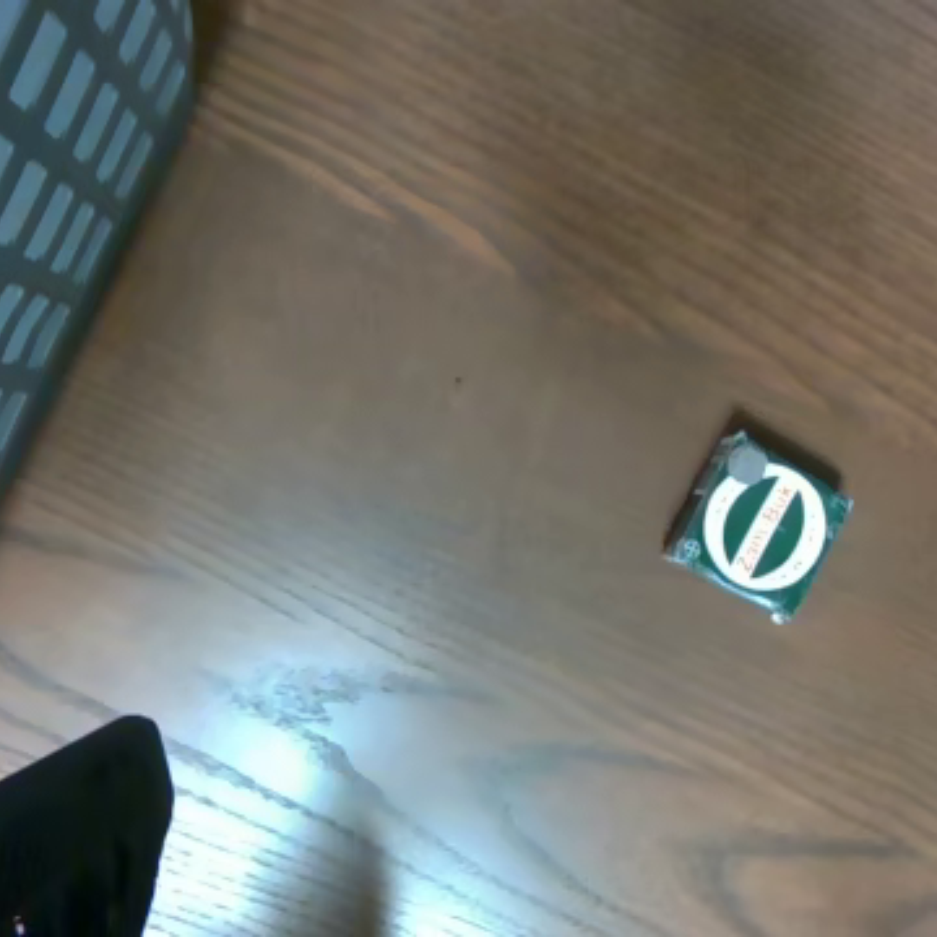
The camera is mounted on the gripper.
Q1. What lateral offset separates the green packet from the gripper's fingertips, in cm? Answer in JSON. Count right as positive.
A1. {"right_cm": 8.5}

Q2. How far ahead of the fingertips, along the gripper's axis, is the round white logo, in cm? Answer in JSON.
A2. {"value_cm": 24.9}

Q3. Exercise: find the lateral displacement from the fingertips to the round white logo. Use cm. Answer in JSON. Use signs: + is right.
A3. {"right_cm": 7.5}

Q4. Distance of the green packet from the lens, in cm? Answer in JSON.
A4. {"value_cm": 37.7}

